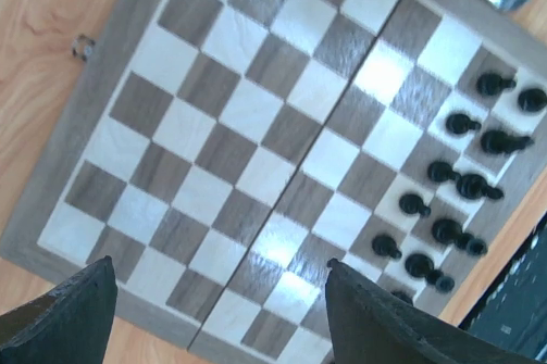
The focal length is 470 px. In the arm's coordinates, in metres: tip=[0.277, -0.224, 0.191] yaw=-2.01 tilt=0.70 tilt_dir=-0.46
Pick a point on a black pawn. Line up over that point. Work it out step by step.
Black pawn: pixel (493, 83)
Going straight down, the gripper lands at: (215, 197)
Error right in the image ~ 0.168 m
Error up in the image ~ 0.075 m
Image right, in the arm's axes = (cos(yaw), sin(yaw)) = (cos(-2.01), sin(-2.01)) = (-0.425, -0.905)
Image up, in the arm's axes = (-sin(yaw), cos(yaw)) = (0.905, -0.425)
Move = error right * image right + error up * image up = 0.168 * (-0.425, -0.905) + 0.075 * (0.905, -0.425) = (-0.004, -0.184) m
Goal = tip + move = (0.277, -0.224) + (-0.004, -0.184) = (0.273, -0.408) m
Distance to move = sqrt((-0.004)**2 + (-0.184)**2) = 0.184 m
Lined up to begin with (within 0.02 m)? 0.184 >= 0.02, so no
